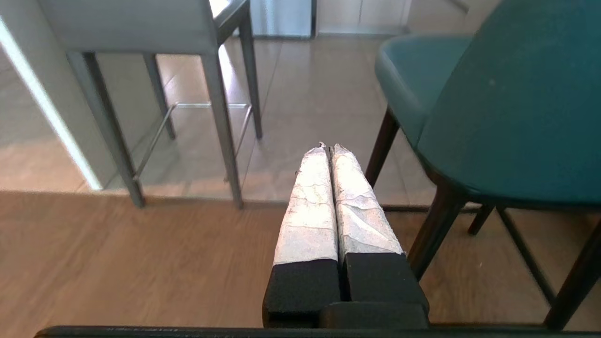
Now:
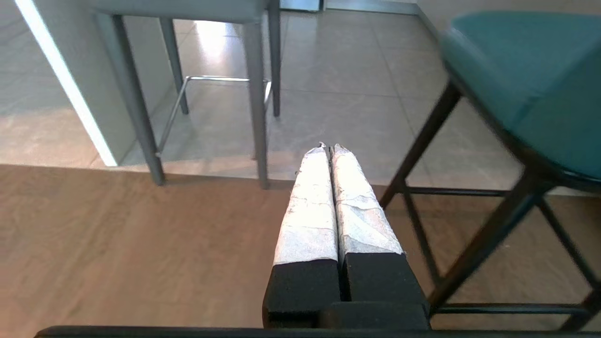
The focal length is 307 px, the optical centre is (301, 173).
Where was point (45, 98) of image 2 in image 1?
[45, 128]
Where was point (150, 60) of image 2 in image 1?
[139, 89]
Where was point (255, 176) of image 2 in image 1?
[230, 197]
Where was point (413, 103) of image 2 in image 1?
hidden
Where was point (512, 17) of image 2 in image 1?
[442, 40]
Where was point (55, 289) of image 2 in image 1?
[28, 310]
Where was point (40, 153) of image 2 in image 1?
[33, 179]
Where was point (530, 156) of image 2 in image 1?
[432, 172]
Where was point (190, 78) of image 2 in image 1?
[176, 105]
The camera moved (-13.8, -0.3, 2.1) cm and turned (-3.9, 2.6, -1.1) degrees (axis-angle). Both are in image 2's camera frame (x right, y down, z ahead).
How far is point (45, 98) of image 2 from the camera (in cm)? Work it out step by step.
Match in image 1: (45, 128)
Lens distortion: small
Without the rotation = (45, 128) rotated by (3.9, -2.6, 1.1) degrees = (18, 99)
Disparity in x = 18 - 45 = -27 px
Pixels from centre = 18 - 301 = -283 px
Depth = (focal length * move right - pixels from centre * move ahead) / disparity = (307 * (-13.8) - (-283) * 2.1) / (-27) = (-4236.6 - (-594.3)) / (-27) = -3642.3 / (-27) = 134.9 cm
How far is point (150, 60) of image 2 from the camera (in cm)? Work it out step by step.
Match in image 1: (139, 89)
Lens distortion: small
Without the rotation = (139, 89) rotated by (3.9, -2.6, 1.1) degrees = (119, 60)
Disparity in x = 119 - 150 = -31 px
Pixels from centre = 119 - 301 = -182 px
Depth = (focal length * move right - pixels from centre * move ahead) / disparity = (307 * (-13.8) - (-182) * 2.1) / (-31) = (-4236.6 - (-382.2)) / (-31) = -3854.4 / (-31) = 124.3 cm
